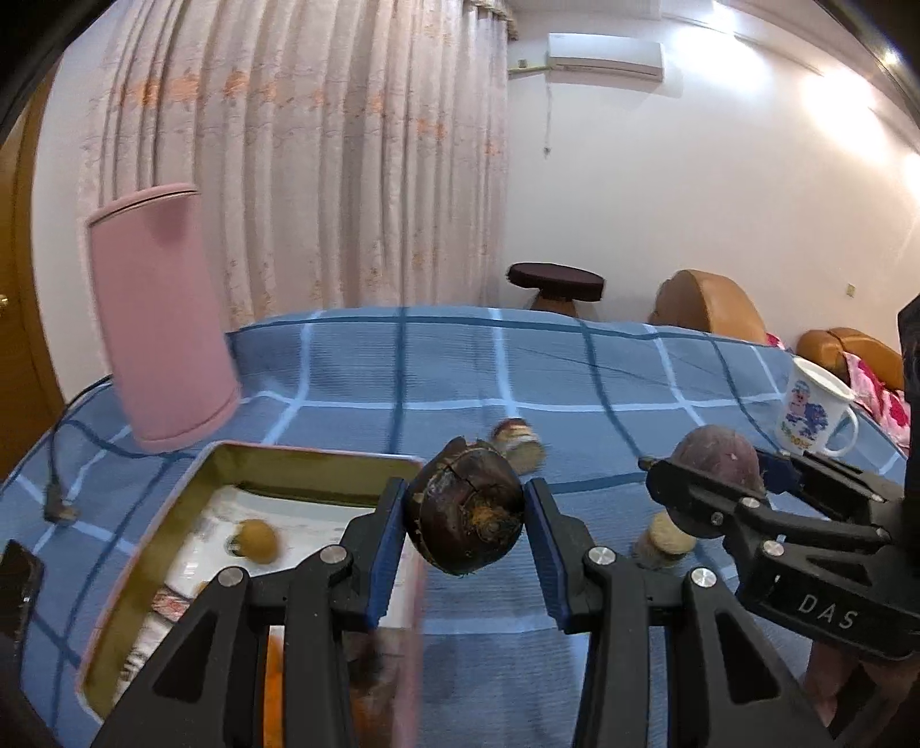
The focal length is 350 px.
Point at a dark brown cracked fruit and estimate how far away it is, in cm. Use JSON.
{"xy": [464, 502], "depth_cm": 10.2}
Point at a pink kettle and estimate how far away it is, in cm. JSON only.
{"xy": [173, 377], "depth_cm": 22.6}
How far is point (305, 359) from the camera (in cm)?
34.7
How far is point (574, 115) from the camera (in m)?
1.80
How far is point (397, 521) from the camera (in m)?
0.10
